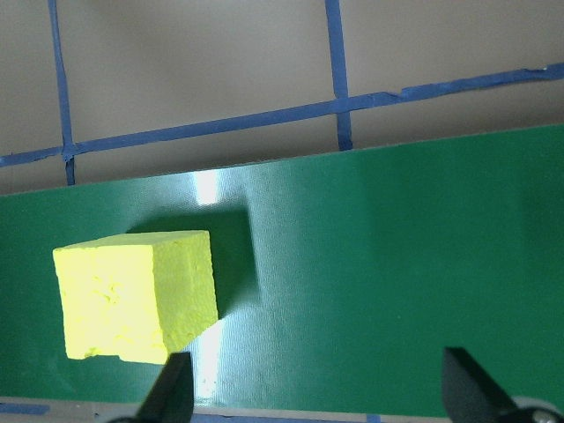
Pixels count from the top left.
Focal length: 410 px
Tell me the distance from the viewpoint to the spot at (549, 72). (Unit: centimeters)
It's 26.0 centimeters away.

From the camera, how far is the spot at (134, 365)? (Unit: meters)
The spot at (134, 365) sits about 0.271 meters away.

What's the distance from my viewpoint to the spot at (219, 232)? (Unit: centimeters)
Looks like 25.1 centimeters.

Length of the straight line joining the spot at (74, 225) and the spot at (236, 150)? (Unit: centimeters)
I get 12.8 centimeters.

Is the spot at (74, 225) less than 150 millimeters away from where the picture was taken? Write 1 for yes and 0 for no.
0

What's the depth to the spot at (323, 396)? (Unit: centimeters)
Somewhere near 23.6 centimeters.

